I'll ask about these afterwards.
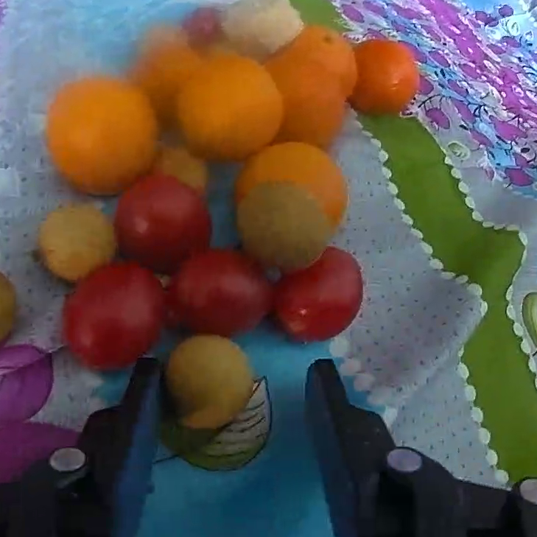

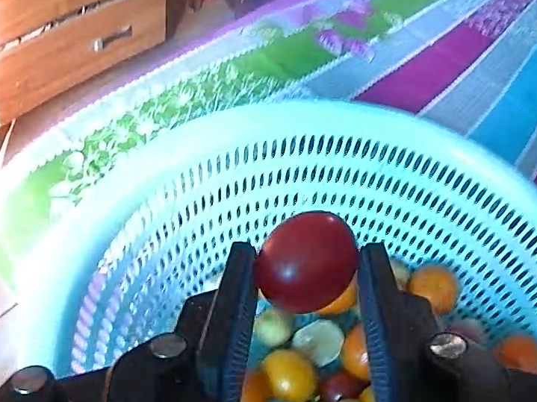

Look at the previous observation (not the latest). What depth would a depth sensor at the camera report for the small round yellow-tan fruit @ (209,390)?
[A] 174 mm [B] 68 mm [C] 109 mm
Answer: [C]
